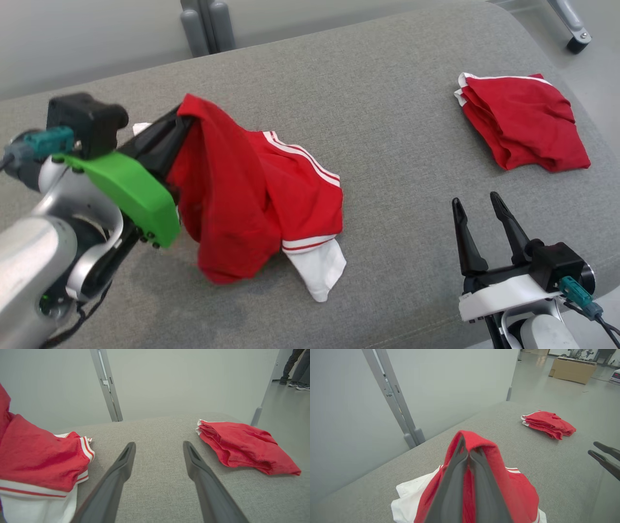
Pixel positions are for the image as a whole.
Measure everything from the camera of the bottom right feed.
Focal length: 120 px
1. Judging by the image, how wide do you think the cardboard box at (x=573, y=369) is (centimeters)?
29.1 centimeters
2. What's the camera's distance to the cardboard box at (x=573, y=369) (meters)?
1.799 meters
